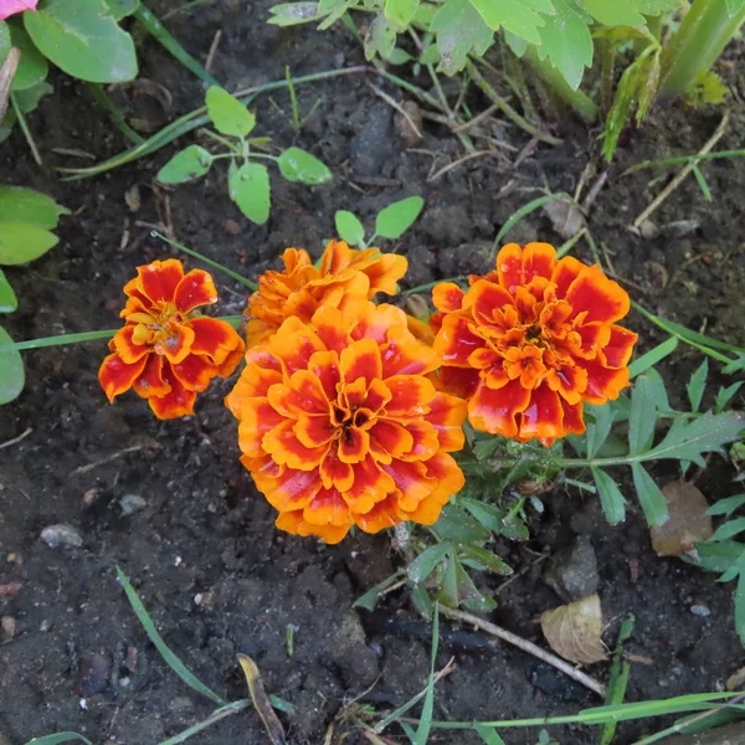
Can I get the width of the clump of flowers at pixel (348,422)?
4.7 cm
What size is the brown stick at pixel (527,648) along its longest edge?
4.5 cm
What's the minimum gripper opening that fits around the gray stone at pixel (574,571)?
1.3 cm
Looking at the picture, what's the actual width of the brown stick at pixel (527,648)?
0.3 cm
How long is the grass blade at pixel (163,645)?
3.9 cm
I need the length of the green stem at pixel (195,124).
9.3 cm
